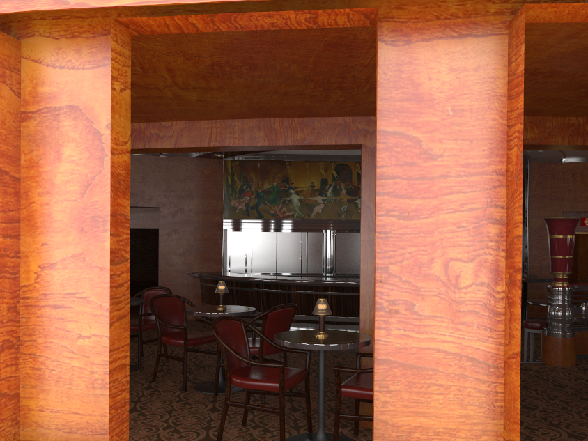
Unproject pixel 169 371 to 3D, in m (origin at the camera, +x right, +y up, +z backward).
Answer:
(-1.27, -1.55, -6.24)

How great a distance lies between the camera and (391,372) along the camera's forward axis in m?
2.00

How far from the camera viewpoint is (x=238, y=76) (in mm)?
3434

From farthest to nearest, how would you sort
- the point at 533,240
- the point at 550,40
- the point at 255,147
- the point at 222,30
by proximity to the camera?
the point at 533,240 → the point at 255,147 → the point at 550,40 → the point at 222,30

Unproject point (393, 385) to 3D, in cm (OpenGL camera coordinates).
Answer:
(32, -54, -200)

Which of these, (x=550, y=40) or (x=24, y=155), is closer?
(x=24, y=155)

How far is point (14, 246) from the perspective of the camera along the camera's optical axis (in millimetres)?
2158

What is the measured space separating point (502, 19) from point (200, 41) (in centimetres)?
137

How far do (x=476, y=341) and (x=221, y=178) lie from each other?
12.1m

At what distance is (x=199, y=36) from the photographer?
2761mm

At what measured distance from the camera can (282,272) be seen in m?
14.1

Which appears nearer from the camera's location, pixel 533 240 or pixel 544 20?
pixel 544 20

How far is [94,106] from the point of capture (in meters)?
2.16

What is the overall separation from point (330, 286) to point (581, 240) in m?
8.98

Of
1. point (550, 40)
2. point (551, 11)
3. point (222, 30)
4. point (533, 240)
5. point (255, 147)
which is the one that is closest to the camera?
point (551, 11)

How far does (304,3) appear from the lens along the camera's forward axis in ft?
6.79

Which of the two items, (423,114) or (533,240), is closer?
(423,114)

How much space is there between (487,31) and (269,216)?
11949 mm

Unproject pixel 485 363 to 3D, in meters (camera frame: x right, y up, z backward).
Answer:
(0.62, -0.46, -1.98)

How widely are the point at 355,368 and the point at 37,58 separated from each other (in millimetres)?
2472

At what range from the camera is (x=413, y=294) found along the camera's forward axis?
2004 millimetres

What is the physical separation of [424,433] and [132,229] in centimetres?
2500

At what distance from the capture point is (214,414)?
15.5 ft
